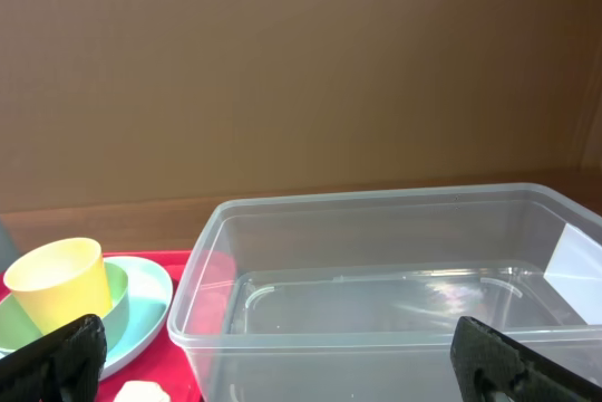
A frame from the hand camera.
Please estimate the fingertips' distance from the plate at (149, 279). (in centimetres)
33.5 cm
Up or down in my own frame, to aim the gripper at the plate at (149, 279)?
down
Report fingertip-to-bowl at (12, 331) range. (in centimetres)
32.6 cm
